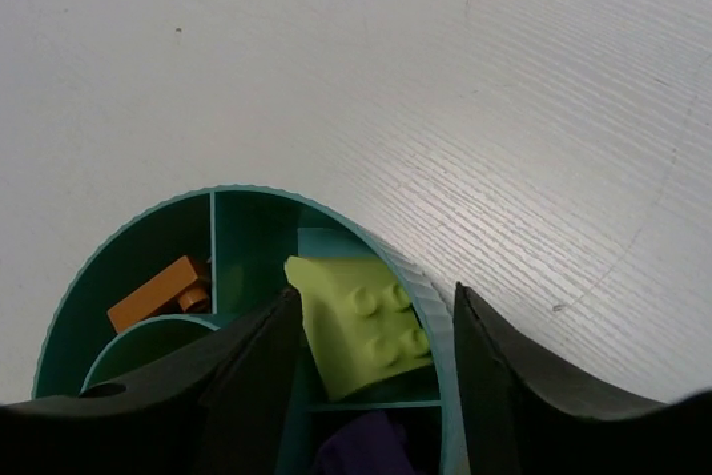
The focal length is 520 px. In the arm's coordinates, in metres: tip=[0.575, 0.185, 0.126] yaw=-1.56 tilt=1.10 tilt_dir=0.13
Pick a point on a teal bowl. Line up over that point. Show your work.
Teal bowl: at (242, 229)
Spot straight below the gripper: (381, 300)
Offset right in the image ~ -0.055 m
Offset up in the image ~ 0.027 m
Image right, in the arm's axes = (cos(yaw), sin(yaw)) = (cos(-1.56), sin(-1.56)) = (0.011, -1.000)
Image up, in the arm's axes = (-sin(yaw), cos(yaw)) = (1.000, 0.011)
Move = offset right * image right + offset up * image up = -0.055 * (0.011, -1.000) + 0.027 * (1.000, 0.011) = (0.026, 0.055) m
Goal = tip + move = (0.575, 0.185) + (0.026, 0.055) = (0.601, 0.240) m
Length of the move = sqrt(0.026**2 + 0.055**2) = 0.061 m
Lined up to begin with (within 0.02 m)? 0.061 >= 0.02, so no
